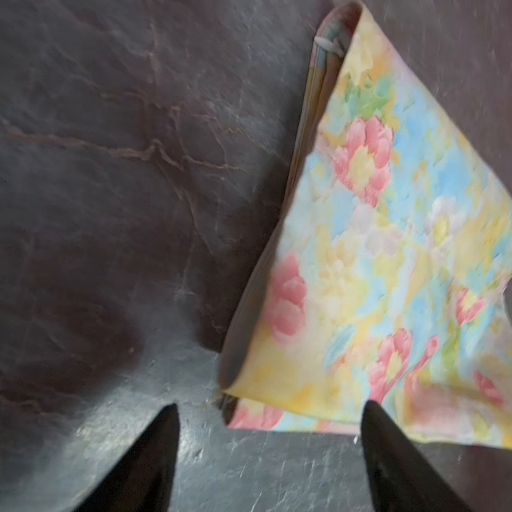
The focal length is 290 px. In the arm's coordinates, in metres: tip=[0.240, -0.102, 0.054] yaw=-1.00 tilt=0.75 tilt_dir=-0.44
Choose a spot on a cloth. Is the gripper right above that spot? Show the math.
Cloth: pixel (371, 313)
Where the gripper would land: (213, 368)
Offset right in the picture ≈ 0.090 m
Offset up in the picture ≈ 0.011 m
Picture right, in the arm's axes = (cos(yaw), sin(yaw)) = (cos(-1.00), sin(-1.00)) = (0.540, -0.841)
Picture up, in the arm's axes = (-sin(yaw), cos(yaw)) = (0.841, 0.540)
Move = offset right * picture right + offset up * picture up = 0.090 * (0.540, -0.841) + 0.011 * (0.841, 0.540) = (0.058, -0.070) m
New position = tip + move = (0.240, -0.102) + (0.058, -0.070) = (0.298, -0.172) m
Distance to move = sqrt(0.058^2 + (-0.070)^2) = 0.091 m
Lined up (within 0.02 m)? 0.091 >= 0.02, so no
